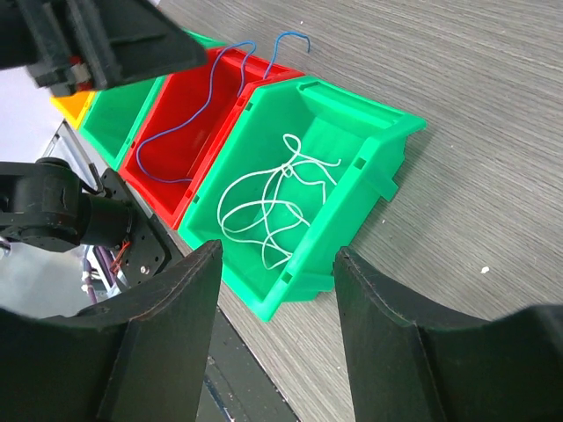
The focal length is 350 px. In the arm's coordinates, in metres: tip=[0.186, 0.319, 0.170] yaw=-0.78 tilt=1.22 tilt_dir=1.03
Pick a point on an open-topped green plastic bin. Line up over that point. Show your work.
Open-topped green plastic bin: pixel (339, 125)
Where the gripper would land: (381, 278)
Gap right in the image ~ -0.024 m
Gap up in the image ~ 0.135 m
Image right, in the arm's axes = (cos(yaw), sin(yaw)) = (cos(-0.78), sin(-0.78)) = (0.711, -0.703)
Image up, in the arm's axes = (-sin(yaw), cos(yaw)) = (0.703, 0.711)
Move = gap right * image right + gap up * image up = -0.024 * (0.711, -0.703) + 0.135 * (0.703, 0.711) = (0.078, 0.113) m
Target = tip + move = (0.186, 0.319) + (0.078, 0.113) = (0.264, 0.432) m
Length of the move = sqrt(0.078**2 + 0.113**2) = 0.137 m
Lined up already (within 0.02 m)? 0.137 >= 0.02, so no
